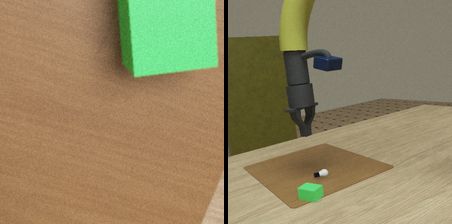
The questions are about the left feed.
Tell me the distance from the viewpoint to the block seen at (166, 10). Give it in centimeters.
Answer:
Maybe 23.4 cm.
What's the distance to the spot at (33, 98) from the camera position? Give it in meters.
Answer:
About 0.258 m.
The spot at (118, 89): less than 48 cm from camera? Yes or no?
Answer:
Yes
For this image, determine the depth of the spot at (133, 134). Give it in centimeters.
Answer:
26.9 cm or so.
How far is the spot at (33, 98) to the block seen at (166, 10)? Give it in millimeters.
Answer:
My estimate is 63 mm.
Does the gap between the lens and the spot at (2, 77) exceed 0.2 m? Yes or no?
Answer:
Yes
